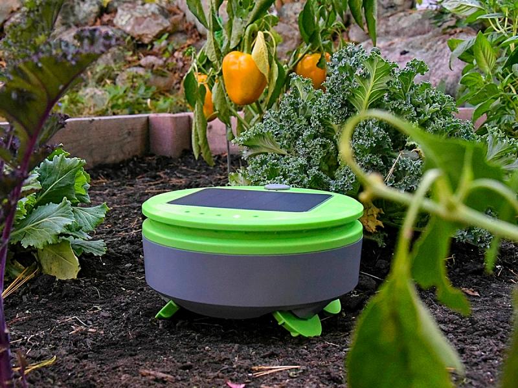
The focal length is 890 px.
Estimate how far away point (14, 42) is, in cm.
63.6
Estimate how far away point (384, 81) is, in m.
0.996
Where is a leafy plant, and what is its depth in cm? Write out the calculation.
Position in the image: (375, 141)
Edge pixels: (231, 176), (454, 103)
Span in the image = √((454 - 231)² + (176 - 103)²) = 235 px
Actual span ≈ 27.0 cm
Distance from the camera = focal length × actual span / span in the image = 890 × 27.0 / 235 = 102.3 cm
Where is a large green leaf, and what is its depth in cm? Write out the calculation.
Position in the image: (202, 132)
Edge pixels: (201, 85), (209, 165)
Span in the image = √((209 - 201)² + (165 - 85)²) = 80 px
Actual span ≈ 11.2 cm
Distance from the camera = focal length × actual span / span in the image = 890 × 11.2 / 80 = 124.6 cm
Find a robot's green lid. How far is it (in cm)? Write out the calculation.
Position in the image: (253, 208)
Edge pixels: (142, 208), (362, 210)
Span in the image = √((362 - 142)² + (210 - 208)²) = 220 px
Actual span ≈ 20.9 cm
Distance from the camera = focal length × actual span / span in the image = 890 × 20.9 / 220 = 84.5 cm
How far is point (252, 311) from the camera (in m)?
0.816
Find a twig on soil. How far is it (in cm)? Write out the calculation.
Position in the image: (271, 369)
Edge pixels: (252, 374), (300, 366)
Span in the image = √((300 - 252)² + (374 - 366)²) = 49 px
Actual span ≈ 4.2 cm
Distance from the camera = focal length × actual span / span in the image = 890 × 4.2 / 49 = 76.3 cm
